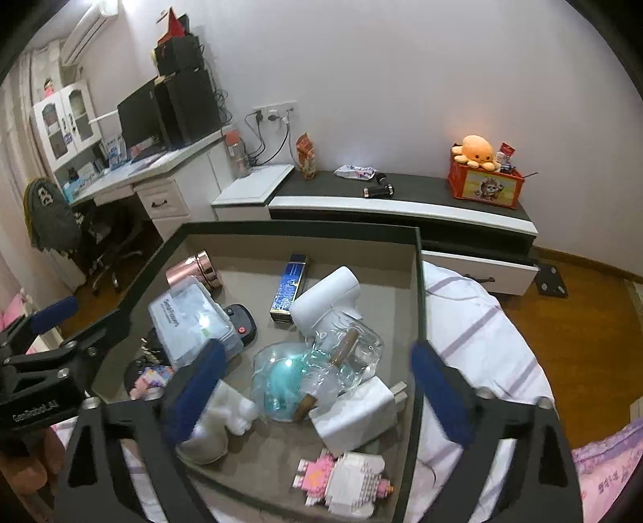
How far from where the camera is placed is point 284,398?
15.3 cm

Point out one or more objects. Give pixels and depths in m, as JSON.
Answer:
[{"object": "brown cork stick", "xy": [344, 346], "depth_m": 0.166}, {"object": "white charger", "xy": [358, 414], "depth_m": 0.128}, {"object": "teal ball", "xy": [285, 378], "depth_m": 0.157}, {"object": "low cabinet", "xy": [402, 201], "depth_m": 0.920}]

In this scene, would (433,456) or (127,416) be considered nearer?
(127,416)

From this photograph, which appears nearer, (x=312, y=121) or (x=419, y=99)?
(x=419, y=99)

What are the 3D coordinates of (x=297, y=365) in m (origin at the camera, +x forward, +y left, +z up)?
(0.162, 0.013, -0.061)

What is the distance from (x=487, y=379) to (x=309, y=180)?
3.769 feet

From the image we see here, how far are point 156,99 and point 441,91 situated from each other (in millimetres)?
1283

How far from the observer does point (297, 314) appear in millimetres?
178

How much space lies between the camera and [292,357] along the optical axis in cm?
16.6

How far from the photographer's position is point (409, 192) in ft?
3.196

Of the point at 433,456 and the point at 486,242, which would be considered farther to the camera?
the point at 486,242

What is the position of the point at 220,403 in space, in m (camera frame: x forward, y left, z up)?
(0.135, 0.062, -0.082)

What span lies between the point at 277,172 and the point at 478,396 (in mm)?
1287

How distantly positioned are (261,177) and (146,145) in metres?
0.983

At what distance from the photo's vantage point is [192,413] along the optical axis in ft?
0.219

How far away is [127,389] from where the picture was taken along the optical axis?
0.550 ft

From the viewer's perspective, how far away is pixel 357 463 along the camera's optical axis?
0.374 feet

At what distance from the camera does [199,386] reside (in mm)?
75
